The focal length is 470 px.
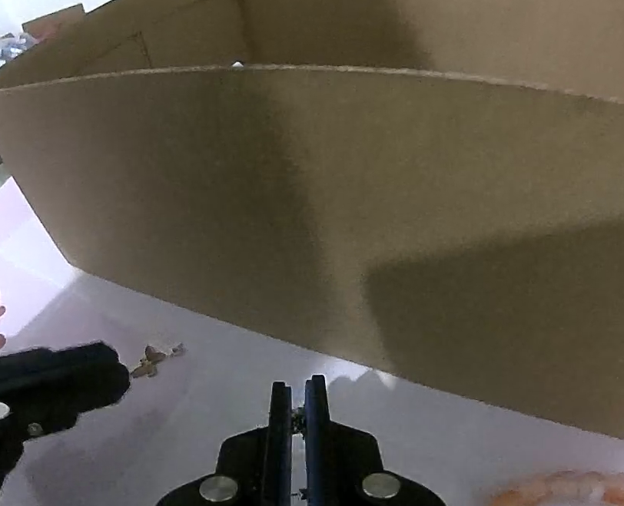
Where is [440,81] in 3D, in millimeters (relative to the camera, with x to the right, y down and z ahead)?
(22, -29, 75)

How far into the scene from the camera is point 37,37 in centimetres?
127.4

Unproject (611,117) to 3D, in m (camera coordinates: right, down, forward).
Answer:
(0.049, -0.023, 0.064)

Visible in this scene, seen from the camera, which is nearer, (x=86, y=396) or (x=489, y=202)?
(x=489, y=202)

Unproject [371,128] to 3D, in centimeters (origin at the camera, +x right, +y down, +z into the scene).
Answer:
(1.2, -2.4, 9.0)

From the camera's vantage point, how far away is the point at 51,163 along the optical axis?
163 mm

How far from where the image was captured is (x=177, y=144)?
12.0 centimetres

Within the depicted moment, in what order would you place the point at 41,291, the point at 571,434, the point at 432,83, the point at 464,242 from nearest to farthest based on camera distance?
the point at 432,83, the point at 464,242, the point at 571,434, the point at 41,291

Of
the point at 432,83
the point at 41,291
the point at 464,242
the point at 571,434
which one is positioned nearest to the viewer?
the point at 432,83

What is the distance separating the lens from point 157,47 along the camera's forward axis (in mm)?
260

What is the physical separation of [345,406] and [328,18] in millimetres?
256

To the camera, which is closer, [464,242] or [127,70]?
[464,242]

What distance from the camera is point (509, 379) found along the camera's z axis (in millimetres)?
132

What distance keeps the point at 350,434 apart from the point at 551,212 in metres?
0.06

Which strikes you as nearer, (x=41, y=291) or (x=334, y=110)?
(x=334, y=110)

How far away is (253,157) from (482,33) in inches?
8.65

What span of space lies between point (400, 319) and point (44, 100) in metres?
0.13

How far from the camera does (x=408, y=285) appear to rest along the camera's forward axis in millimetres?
122

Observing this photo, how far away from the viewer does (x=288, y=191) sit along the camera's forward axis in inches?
4.56

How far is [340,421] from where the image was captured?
156 mm

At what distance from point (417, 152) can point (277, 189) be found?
1.59 inches

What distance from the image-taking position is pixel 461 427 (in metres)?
0.15

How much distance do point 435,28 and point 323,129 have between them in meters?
0.22
